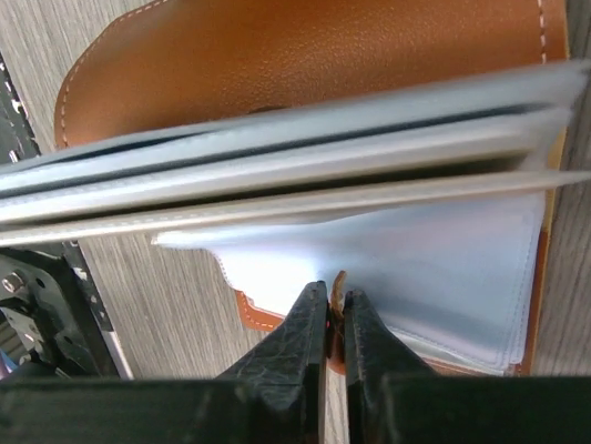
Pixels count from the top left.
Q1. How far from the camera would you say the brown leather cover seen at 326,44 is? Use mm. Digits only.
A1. 91

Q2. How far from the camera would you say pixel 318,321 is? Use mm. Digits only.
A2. 110

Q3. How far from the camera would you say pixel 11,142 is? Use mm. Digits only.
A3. 217

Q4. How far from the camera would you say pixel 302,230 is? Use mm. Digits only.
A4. 141

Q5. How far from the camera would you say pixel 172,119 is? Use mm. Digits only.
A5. 106

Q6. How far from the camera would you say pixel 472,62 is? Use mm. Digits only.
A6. 81

